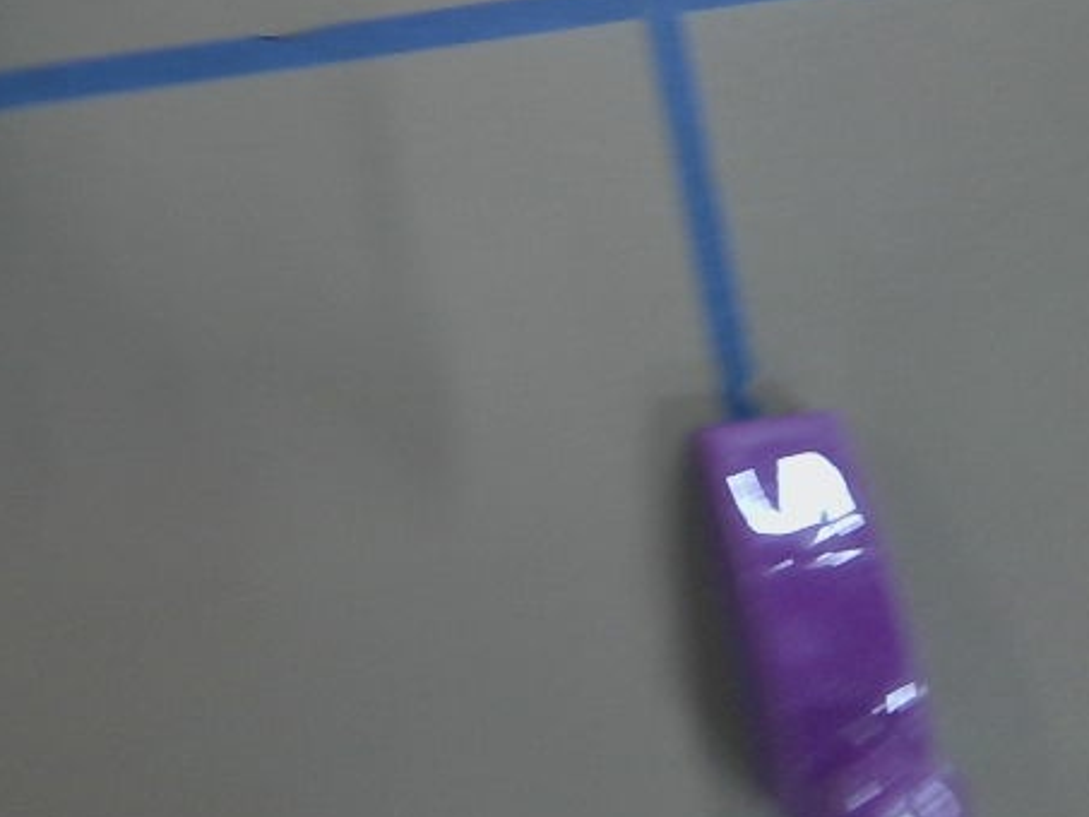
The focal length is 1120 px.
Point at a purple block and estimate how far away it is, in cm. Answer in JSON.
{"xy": [835, 688], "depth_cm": 24.4}
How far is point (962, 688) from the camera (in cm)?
27.2
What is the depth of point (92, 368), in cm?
27.6
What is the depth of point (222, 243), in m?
0.279
